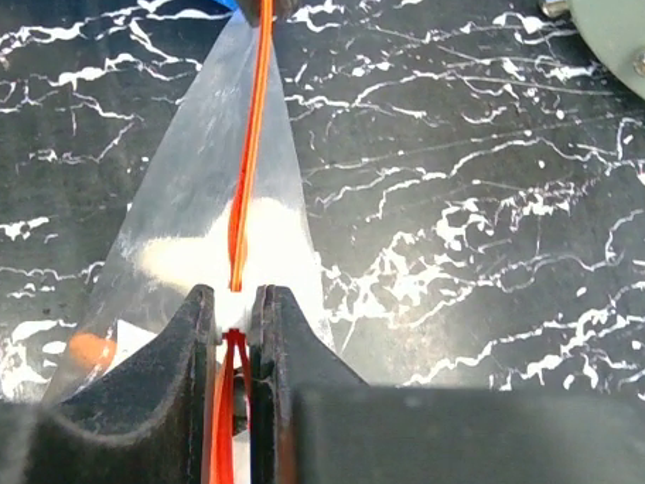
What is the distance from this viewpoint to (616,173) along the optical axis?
51.0cm

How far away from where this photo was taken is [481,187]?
47.2 cm

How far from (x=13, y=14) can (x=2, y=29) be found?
1.3cm

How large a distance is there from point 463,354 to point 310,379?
375mm

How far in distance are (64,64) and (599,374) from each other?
17.40 inches

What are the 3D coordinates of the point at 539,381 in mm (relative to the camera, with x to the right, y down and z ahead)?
(155, 100, 456)

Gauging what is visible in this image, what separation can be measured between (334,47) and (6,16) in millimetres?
231

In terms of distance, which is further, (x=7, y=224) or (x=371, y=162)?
(x=371, y=162)

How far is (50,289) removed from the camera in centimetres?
37.0

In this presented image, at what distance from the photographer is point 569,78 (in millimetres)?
515

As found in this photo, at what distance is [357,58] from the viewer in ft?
1.515

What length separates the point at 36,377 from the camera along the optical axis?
359 mm

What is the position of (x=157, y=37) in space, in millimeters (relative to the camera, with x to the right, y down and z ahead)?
(-116, -144, 420)

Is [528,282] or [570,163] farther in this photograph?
[570,163]

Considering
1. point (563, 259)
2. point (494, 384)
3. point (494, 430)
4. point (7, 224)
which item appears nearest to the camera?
point (494, 430)

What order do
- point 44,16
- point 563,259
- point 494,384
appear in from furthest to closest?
point 563,259 > point 494,384 > point 44,16

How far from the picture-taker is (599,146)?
51.0 centimetres

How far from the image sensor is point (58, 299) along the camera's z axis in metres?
0.371

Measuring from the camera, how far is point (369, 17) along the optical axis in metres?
0.472

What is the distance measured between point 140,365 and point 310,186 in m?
0.345

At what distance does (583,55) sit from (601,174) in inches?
4.06

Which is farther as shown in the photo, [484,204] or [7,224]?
[484,204]

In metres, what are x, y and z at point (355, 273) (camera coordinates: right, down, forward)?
(0.022, 0.022, 0.430)
